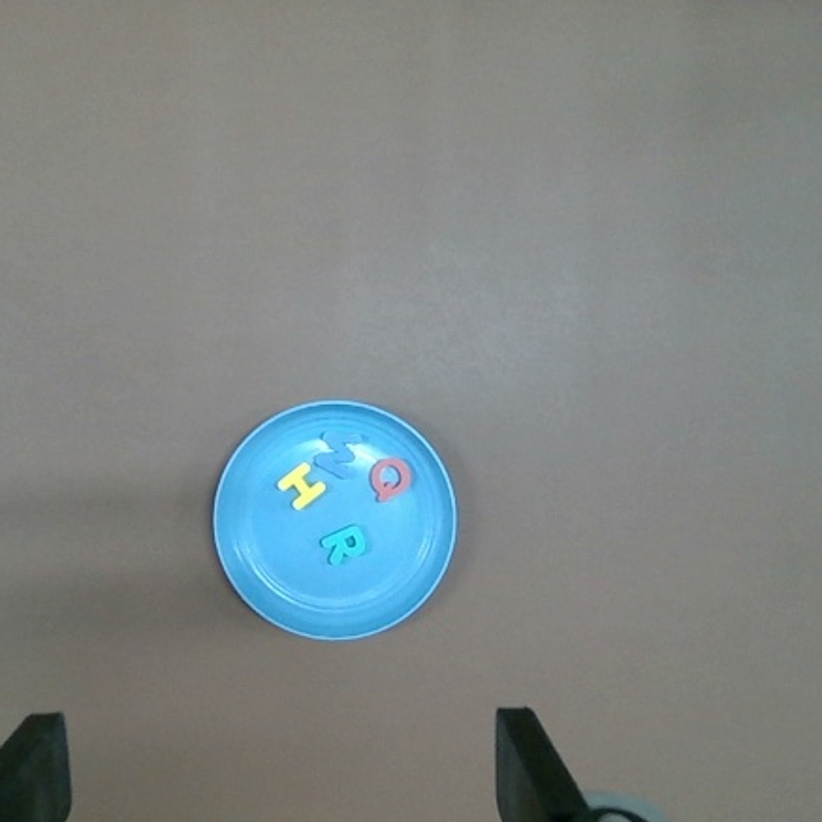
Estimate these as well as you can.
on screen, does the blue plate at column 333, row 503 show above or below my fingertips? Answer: Above
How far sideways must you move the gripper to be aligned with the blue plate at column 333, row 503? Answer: Right by 17 mm
